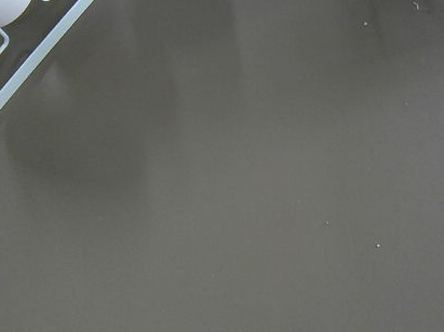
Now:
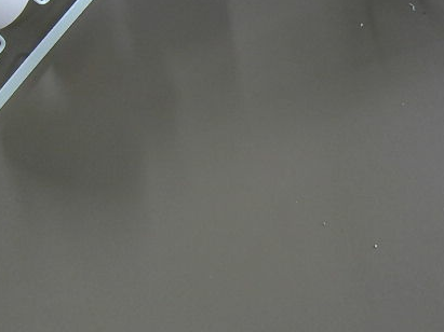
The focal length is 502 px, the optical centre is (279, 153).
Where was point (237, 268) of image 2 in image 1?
[239, 267]
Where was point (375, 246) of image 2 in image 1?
[377, 245]
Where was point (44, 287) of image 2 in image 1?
[46, 284]
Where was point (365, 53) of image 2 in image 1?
[369, 52]
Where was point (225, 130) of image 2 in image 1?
[228, 129]
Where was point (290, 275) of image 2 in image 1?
[292, 274]
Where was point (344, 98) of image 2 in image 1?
[347, 97]
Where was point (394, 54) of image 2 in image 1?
[398, 53]
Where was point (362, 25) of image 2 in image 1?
[366, 24]
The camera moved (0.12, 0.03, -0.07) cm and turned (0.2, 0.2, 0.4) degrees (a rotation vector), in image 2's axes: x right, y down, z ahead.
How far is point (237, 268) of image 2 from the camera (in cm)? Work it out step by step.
Match in image 1: (239, 267)
Lens distortion: small
Corrected for the turn = (239, 267) rotated by (-0.2, -0.2, -0.4) degrees = (238, 269)
Parallax in x = 238 - 237 = 1 px, too small to triangulate
Estimated depth: about 38.0 cm
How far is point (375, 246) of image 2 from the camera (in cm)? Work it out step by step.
Match in image 1: (377, 245)
Lens distortion: small
Corrected for the turn = (377, 245) rotated by (-0.2, -0.2, -0.4) degrees = (376, 246)
Parallax in x = 376 - 375 = 1 px, too small to triangulate
Estimated depth: about 38.2 cm
